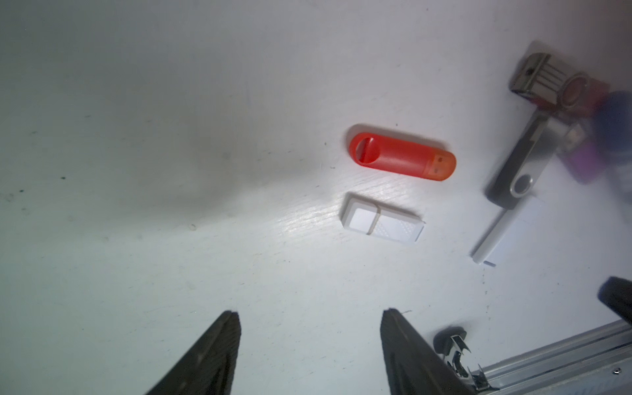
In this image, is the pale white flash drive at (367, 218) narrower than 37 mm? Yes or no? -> yes
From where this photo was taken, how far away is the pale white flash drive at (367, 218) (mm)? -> roughly 133 mm
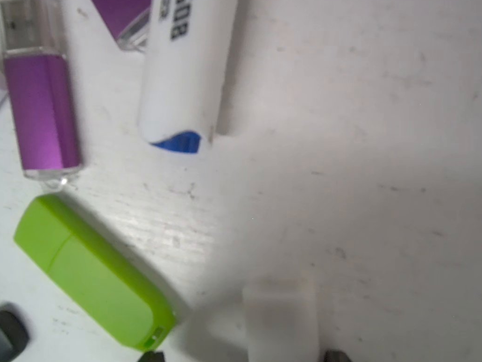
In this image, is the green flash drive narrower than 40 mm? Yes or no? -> yes
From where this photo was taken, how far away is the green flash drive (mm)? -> roughly 98 mm
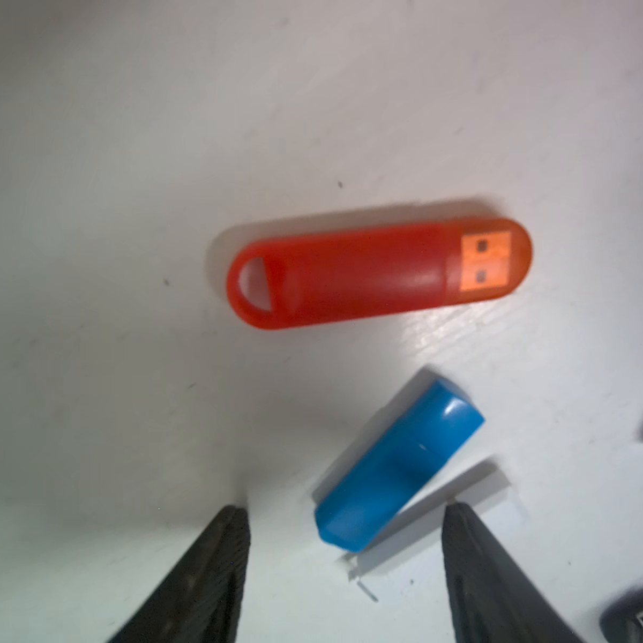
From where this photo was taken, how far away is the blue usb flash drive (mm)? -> roughly 91 mm
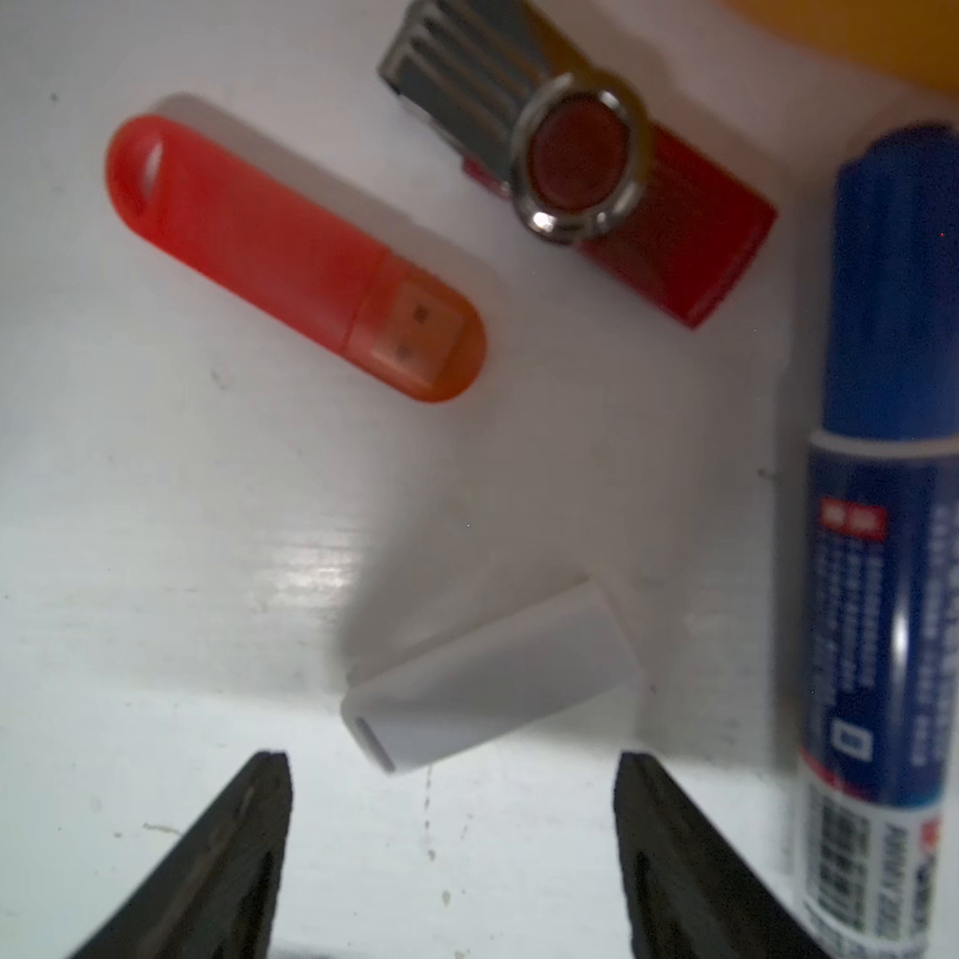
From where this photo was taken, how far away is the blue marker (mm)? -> roughly 73 mm
